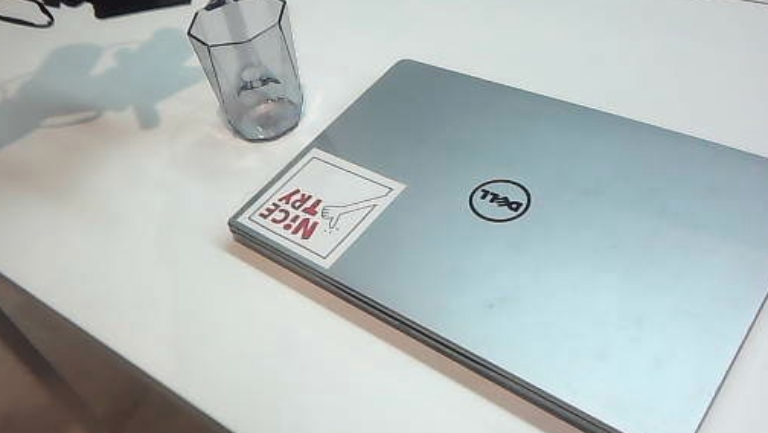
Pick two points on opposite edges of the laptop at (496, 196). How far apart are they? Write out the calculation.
True size: about 32.0 cm
Opposite edges: (342, 114), (746, 330)
Size in the image = sqrt((746 - 342)^2 + (330 - 114)^2) = 458 px
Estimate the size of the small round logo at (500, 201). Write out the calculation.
True size: about 4.0 cm
Opposite edges: (468, 201), (529, 201)
Size in the image = 529 - 468 = 61 px
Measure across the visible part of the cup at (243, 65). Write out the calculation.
True size: about 7.2 cm
Opposite edges: (206, 73), (294, 56)
Size in the image = sqrt((294 - 206)^2 + (73 - 56)^2) = 90 px
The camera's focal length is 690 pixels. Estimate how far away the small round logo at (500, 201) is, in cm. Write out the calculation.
Depth = focal length * true size / size in the image = 690 * 4.0 / 61 = 45.2 cm
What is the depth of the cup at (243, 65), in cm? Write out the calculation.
Depth = focal length * true size / size in the image = 690 * 7.2 / 90 = 55.2 cm
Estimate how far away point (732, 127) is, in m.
0.501
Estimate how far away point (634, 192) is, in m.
0.452
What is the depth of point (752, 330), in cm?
39.3
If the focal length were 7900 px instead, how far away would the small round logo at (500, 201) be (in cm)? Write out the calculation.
Depth = focal length * true size / size in the image = 7900 * 4.0 / 61 = 518.0 cm
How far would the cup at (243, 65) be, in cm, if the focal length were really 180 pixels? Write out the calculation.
Depth = focal length * true size / size in the image = 180 * 7.2 / 90 = 14.4 cm
